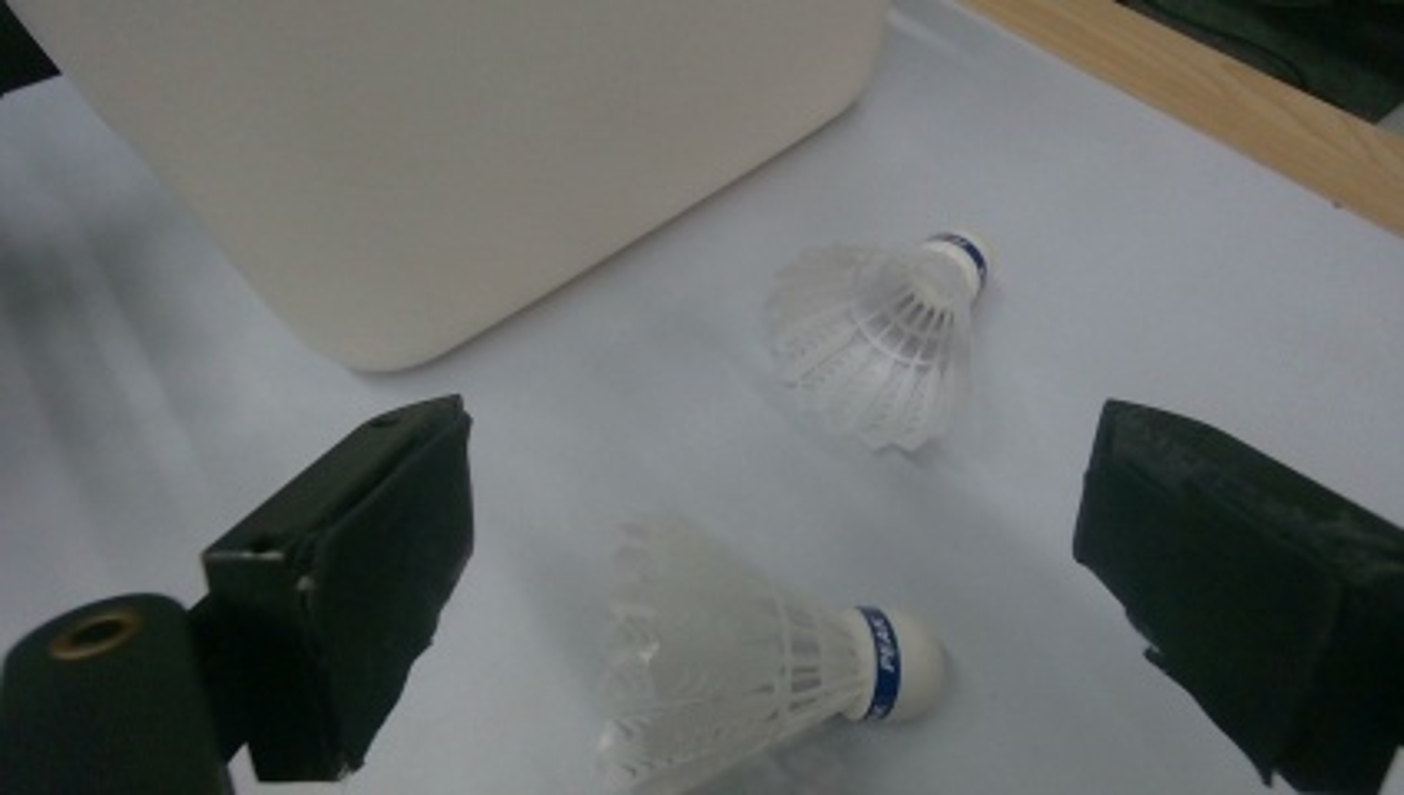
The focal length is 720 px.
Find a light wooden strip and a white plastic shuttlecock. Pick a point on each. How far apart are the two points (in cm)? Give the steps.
Light wooden strip: pixel (1273, 124), depth ≈ 33.1 cm
White plastic shuttlecock: pixel (743, 664), depth ≈ 14.4 cm
Gap across the image ≈ 31.4 cm
Depth gap = 33.1 - 14.4 = 18.7 cm
Total distance = √(gap across the image² + depth gap²) = √(31.4² + 18.7²) = 36.5 cm
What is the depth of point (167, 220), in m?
0.271
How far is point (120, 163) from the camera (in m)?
0.288
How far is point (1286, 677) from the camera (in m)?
0.062
